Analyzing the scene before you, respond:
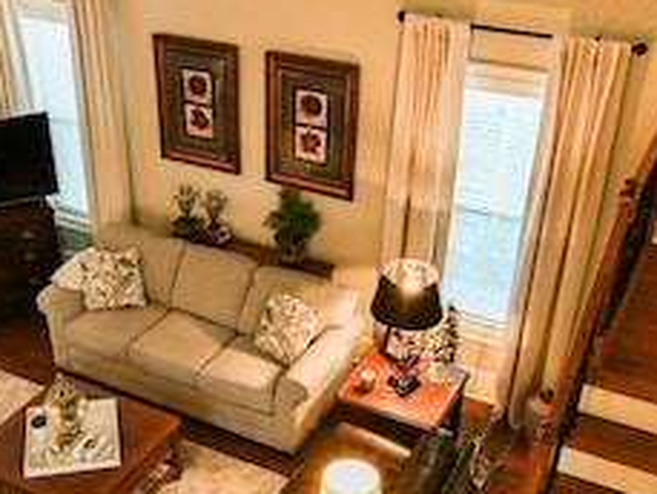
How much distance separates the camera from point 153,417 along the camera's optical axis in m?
5.49

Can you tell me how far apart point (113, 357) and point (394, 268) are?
7.07ft

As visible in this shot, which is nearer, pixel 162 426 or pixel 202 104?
pixel 162 426

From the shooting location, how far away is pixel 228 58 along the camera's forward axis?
243 inches

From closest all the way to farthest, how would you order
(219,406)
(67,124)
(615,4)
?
(615,4) < (219,406) < (67,124)

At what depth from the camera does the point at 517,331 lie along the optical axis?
5.87m

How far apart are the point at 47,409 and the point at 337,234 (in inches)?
91.3

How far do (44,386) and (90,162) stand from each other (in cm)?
175

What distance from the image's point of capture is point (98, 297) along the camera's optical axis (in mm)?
6326

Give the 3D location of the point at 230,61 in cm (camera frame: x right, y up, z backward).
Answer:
(-68, 123, -617)

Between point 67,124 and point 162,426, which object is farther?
point 67,124

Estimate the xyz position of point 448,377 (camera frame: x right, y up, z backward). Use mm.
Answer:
(749, -843, -5801)

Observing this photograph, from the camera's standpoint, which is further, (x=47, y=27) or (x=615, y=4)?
(x=47, y=27)

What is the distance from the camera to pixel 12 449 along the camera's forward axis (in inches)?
203

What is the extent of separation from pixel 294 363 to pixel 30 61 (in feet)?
10.8

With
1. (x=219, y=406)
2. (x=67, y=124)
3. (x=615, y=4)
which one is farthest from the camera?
(x=67, y=124)

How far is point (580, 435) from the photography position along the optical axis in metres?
4.00

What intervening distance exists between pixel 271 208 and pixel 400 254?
1.08 meters

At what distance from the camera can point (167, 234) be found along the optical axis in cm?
684

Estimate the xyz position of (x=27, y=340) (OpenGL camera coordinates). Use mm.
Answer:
(-2379, -736, -6915)

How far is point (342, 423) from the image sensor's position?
5.54 metres

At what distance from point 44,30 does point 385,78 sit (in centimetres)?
287

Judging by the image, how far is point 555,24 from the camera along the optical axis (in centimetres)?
520
